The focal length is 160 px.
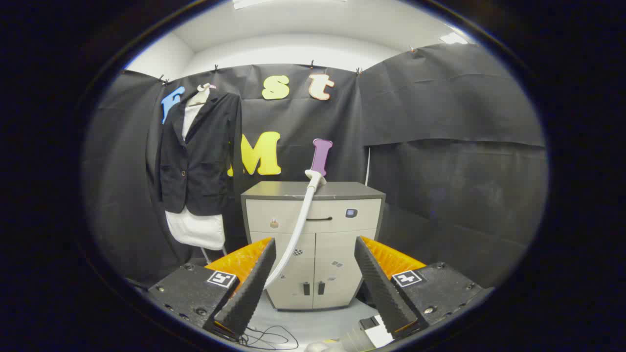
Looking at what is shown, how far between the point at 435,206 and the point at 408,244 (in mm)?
318

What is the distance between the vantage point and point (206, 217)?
49.3cm

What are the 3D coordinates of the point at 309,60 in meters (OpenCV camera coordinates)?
(-0.061, -1.064, 0.897)

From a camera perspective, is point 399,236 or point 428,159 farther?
point 399,236

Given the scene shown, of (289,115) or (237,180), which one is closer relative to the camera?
(237,180)

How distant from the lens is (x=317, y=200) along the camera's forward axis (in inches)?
20.99

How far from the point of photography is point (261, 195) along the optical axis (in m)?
0.508

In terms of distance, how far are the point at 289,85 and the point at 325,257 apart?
1206mm

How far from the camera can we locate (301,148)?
3.312ft

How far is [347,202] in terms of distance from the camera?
55.0cm

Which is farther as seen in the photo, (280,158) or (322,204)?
(280,158)

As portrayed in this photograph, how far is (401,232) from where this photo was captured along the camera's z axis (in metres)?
0.784

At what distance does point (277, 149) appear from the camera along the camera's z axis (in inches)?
38.30

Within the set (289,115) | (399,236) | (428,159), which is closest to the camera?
(428,159)

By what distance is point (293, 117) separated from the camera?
3.149 ft

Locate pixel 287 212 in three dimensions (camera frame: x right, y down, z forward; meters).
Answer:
(-0.104, 0.135, 0.524)

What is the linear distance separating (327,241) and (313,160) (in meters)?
0.634

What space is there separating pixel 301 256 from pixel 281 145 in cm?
75.2

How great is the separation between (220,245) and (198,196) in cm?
25.1

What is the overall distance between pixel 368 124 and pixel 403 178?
0.470m

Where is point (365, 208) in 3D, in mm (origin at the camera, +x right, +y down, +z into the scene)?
(181, 129, 565)

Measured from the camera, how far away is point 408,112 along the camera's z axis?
0.655m

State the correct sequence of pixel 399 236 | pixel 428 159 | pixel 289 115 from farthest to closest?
1. pixel 289 115
2. pixel 399 236
3. pixel 428 159
